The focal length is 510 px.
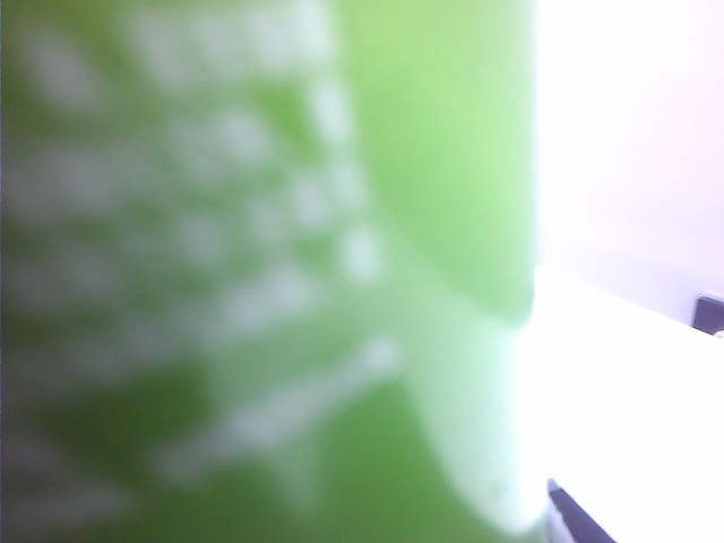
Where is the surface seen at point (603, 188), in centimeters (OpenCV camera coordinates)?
(28.8, -10.0, 63.3)

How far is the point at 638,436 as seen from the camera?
0.21 meters

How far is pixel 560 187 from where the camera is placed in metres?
0.68

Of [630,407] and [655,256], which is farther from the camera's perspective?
[655,256]

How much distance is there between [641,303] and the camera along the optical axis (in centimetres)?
68.8

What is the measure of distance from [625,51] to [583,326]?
15.32 inches

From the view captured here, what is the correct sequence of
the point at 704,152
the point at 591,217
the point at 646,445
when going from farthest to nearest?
the point at 591,217, the point at 704,152, the point at 646,445

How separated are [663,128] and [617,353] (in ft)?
1.30

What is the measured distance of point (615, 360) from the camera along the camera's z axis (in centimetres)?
24.5

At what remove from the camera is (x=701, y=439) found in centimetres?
20.5

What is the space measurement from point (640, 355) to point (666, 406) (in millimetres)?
29

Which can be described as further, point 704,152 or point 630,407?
point 704,152

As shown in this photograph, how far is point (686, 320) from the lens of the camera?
64.8 cm

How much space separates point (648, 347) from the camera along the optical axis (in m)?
0.25

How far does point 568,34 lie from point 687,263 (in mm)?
297

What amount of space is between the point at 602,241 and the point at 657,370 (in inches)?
19.07

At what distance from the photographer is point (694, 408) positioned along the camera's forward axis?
216 millimetres

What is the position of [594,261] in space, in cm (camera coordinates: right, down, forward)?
(30.9, -1.1, 70.6)

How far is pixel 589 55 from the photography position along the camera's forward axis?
551 millimetres

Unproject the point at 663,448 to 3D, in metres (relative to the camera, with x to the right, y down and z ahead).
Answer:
(0.118, 0.071, 0.206)

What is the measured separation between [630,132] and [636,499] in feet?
1.58

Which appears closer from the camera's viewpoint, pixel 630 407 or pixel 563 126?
pixel 630 407

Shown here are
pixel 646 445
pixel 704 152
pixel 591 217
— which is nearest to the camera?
pixel 646 445
